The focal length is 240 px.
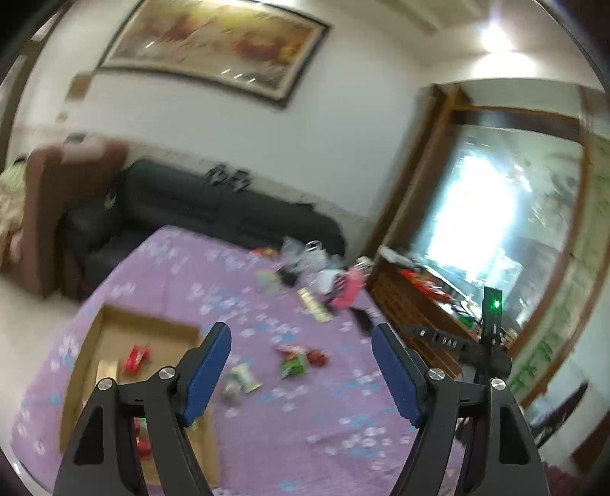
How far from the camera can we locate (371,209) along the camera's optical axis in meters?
2.141

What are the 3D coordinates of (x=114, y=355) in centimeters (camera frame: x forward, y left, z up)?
(27.1, 30.6, -15.0)

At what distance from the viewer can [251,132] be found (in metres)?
1.600

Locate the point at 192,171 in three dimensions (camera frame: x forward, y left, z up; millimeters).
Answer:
(1612, 861, 724)

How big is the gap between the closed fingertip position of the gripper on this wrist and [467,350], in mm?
224

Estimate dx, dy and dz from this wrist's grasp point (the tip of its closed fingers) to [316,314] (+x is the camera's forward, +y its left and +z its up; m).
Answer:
(0.570, -0.046, -0.121)

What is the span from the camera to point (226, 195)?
1556 mm

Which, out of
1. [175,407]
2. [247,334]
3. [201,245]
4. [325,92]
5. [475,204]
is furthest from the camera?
[325,92]

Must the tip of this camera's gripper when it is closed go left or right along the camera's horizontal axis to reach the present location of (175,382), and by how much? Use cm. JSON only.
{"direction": "left", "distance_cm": 4.5}

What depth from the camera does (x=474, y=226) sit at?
1390 mm

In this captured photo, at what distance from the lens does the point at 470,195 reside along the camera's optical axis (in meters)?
1.421

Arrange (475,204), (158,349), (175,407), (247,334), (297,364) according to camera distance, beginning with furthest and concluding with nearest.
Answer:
1. (475,204)
2. (247,334)
3. (297,364)
4. (158,349)
5. (175,407)

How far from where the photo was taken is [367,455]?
30.5 centimetres

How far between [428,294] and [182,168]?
1944mm

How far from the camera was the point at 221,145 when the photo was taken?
1588 millimetres

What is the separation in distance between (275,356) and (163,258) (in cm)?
42.3

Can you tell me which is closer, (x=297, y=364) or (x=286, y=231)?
(x=297, y=364)

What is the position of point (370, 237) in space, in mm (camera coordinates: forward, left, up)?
(1981, -603, 226)

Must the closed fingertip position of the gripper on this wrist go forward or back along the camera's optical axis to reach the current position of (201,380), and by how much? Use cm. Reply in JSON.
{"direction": "back", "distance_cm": 5.4}

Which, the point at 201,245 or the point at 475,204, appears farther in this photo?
the point at 475,204

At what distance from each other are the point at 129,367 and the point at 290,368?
301 mm

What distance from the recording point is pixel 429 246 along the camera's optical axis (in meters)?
1.749

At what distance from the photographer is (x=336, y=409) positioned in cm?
39.7

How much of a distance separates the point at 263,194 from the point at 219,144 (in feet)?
1.805

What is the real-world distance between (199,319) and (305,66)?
1986mm

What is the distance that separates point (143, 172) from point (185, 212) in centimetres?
46.6

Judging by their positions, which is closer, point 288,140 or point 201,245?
point 201,245
